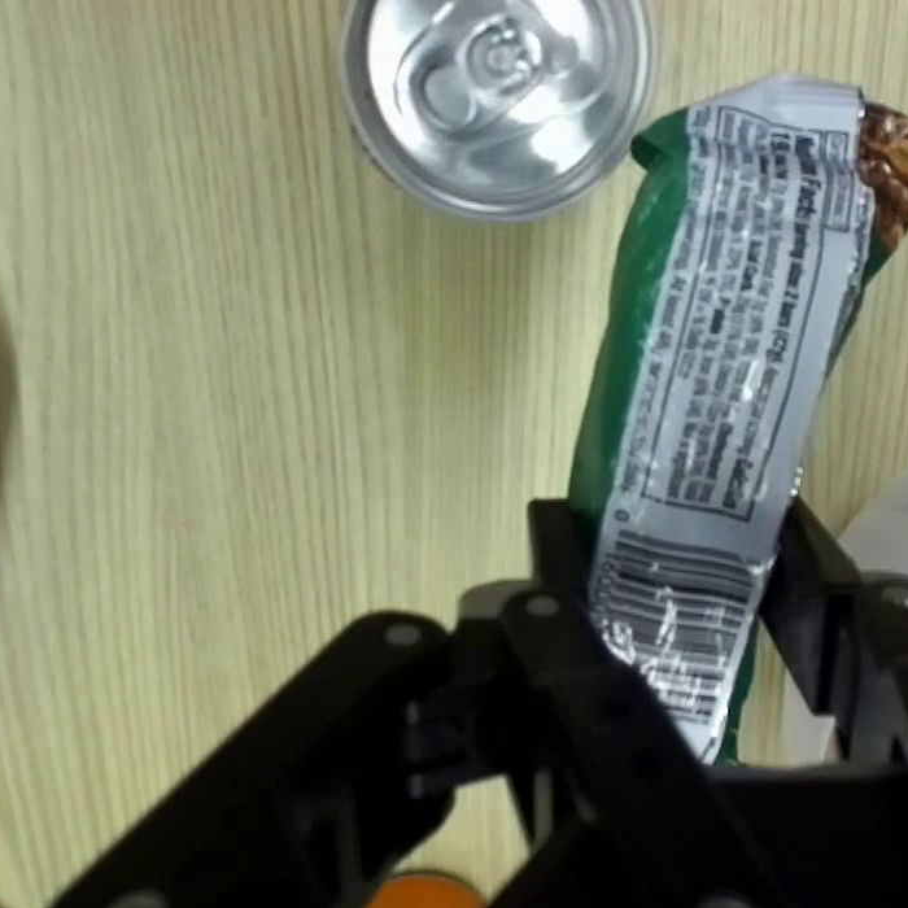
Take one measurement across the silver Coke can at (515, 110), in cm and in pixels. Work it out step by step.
True size ~ 5.1 cm
Edge pixels: (349, 110), (642, 110)
Size in the image = 642 - 349 = 293 px
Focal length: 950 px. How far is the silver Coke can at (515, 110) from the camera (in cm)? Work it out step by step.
Distance = focal length * true size / size in the image = 950 * 5.1 / 293 = 16.5 cm
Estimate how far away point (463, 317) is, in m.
0.28
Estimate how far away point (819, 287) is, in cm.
13.9
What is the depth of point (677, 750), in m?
0.09
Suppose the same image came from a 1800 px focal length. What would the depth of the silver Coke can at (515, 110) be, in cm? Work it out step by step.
Distance = focal length * true size / size in the image = 1800 * 5.1 / 293 = 31.3 cm
